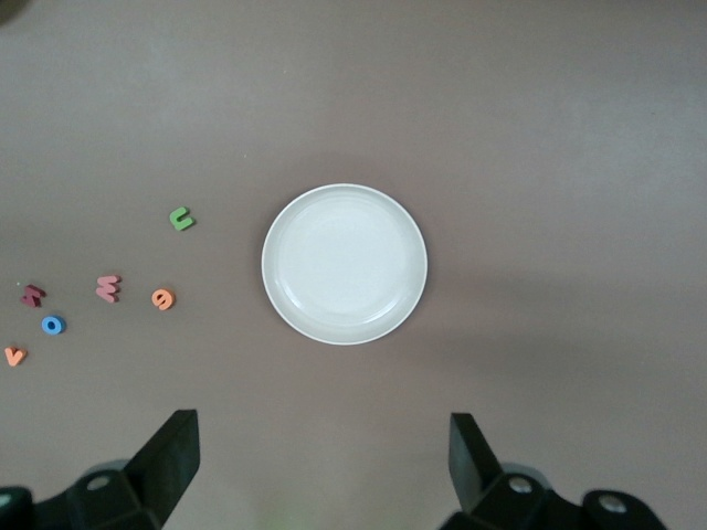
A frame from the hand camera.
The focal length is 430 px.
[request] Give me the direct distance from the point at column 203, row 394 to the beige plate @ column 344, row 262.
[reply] about 268 millimetres
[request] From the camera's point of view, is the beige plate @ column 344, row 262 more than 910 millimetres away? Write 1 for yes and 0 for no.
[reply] 0
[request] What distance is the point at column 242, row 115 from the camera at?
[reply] about 498 millimetres
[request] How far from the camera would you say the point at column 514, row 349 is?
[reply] about 558 millimetres
